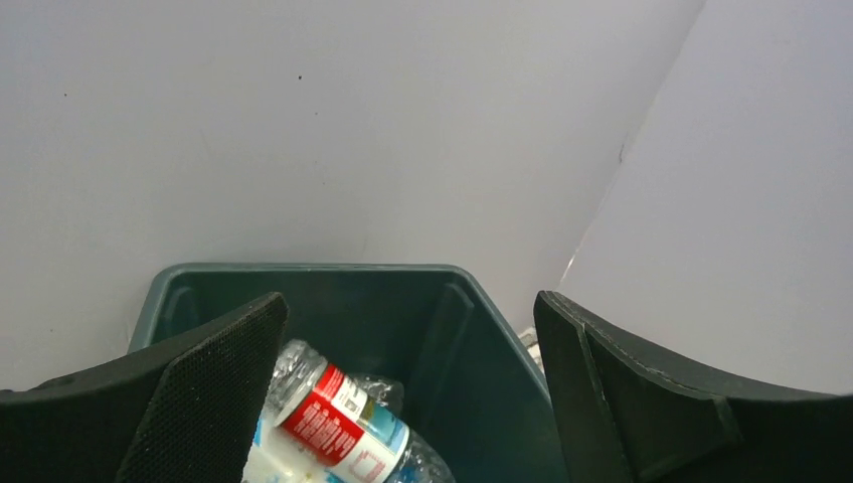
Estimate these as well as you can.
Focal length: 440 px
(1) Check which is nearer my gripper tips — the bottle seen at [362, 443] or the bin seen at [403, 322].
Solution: bottle
